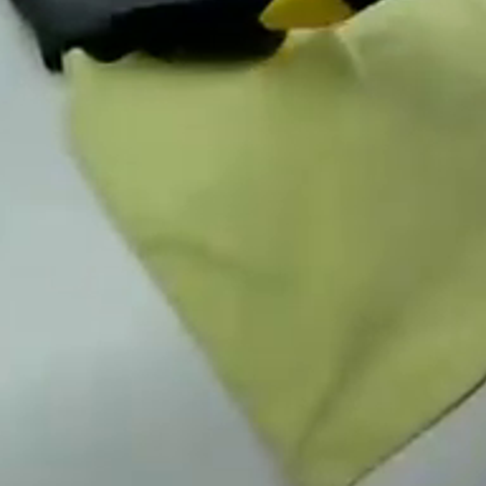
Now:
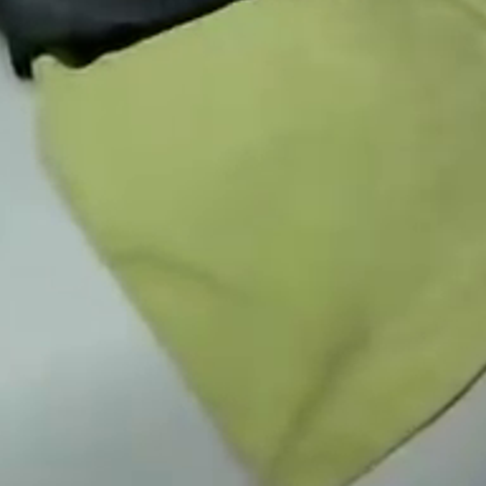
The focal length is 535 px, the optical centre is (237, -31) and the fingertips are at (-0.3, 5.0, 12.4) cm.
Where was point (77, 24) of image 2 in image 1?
[108, 20]
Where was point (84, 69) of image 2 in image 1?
[115, 64]
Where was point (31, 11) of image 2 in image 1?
[63, 7]
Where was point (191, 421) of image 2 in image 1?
[216, 407]
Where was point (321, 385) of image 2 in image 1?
[343, 374]
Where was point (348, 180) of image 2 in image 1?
[370, 177]
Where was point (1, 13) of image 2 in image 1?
[31, 9]
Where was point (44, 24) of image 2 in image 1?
[76, 19]
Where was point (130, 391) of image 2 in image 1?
[133, 389]
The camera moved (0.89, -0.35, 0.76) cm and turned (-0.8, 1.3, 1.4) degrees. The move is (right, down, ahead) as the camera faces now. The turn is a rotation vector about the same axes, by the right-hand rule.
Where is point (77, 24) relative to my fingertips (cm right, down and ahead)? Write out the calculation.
In image 1: (108, 20)
Lens distortion: too large to triangulate
Estimated depth ~ 27.7 cm
Right of the camera ~ -8.6 cm
Down from the camera ~ 2.9 cm
Offset = (right, down, depth) - fingertips = (-8.6, 2.9, 27.7) - (-0.3, 5.0, 12.4) = (-8.3, -2.1, 15.3) cm
Would the fingertips close on that exact spot? no
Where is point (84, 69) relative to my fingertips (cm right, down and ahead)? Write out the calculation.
In image 1: (115, 64)
Lens distortion: too large to triangulate
Estimated depth ~ 26.4 cm
Right of the camera ~ -7.8 cm
Down from the camera ~ 5.2 cm
Offset = (right, down, depth) - fingertips = (-7.8, 5.2, 26.4) - (-0.3, 5.0, 12.4) = (-7.5, 0.2, 14.0) cm
Would the fingertips close on that exact spot? no
